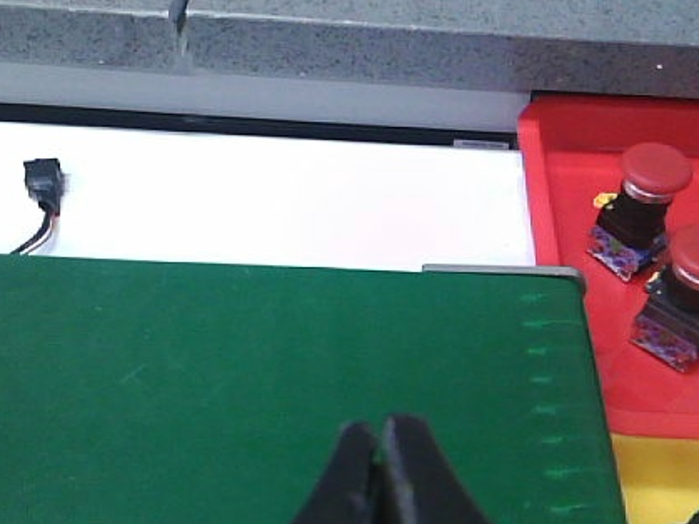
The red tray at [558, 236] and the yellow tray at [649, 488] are 6.6 in apart.
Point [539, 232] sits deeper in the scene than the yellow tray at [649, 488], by 2.8 in.
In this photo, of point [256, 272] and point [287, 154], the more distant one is point [287, 154].
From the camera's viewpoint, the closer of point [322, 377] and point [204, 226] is point [322, 377].
